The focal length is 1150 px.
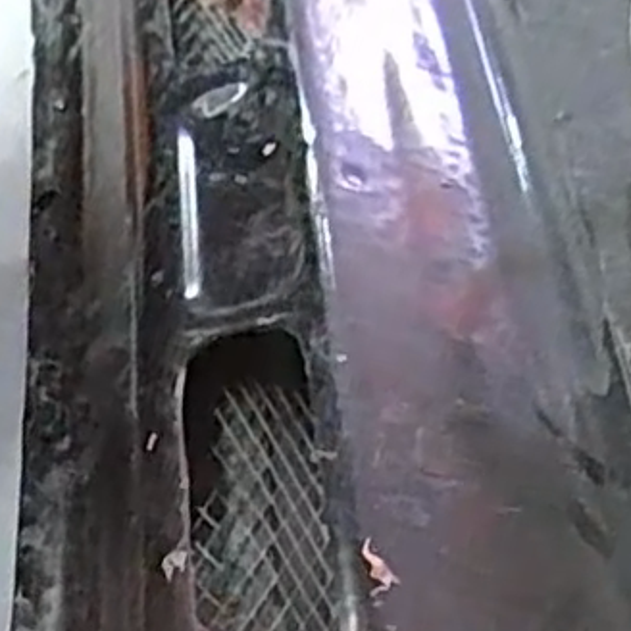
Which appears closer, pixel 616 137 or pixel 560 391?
pixel 560 391

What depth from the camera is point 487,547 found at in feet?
0.908

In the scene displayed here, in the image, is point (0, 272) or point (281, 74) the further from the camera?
point (0, 272)

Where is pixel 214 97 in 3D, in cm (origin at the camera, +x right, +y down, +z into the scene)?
(-3.0, -6.6, 37.5)

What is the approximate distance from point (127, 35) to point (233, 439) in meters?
0.170

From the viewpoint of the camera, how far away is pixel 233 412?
1.111 ft

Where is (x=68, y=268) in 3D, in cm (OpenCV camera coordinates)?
(-8.7, -1.5, 42.4)

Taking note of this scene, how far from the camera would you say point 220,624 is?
0.295m

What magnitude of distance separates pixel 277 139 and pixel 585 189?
108 mm

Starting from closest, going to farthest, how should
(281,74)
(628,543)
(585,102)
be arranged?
(628,543), (281,74), (585,102)

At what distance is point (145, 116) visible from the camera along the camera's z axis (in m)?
0.399

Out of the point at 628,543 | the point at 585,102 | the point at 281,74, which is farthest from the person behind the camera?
the point at 585,102

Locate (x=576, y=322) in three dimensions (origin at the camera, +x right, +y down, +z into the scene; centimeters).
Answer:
(8.0, 0.2, 35.3)

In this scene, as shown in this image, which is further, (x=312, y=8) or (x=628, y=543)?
(x=312, y=8)

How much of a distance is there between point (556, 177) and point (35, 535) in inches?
8.18

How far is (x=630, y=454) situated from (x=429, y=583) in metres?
0.092

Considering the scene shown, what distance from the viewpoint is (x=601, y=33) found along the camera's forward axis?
44.1cm

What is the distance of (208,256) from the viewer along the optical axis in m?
0.345

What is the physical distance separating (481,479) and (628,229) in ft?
0.441

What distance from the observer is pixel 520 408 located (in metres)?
0.316

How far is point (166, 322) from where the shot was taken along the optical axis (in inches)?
13.12

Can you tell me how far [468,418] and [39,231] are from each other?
0.199 m

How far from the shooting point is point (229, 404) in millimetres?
339
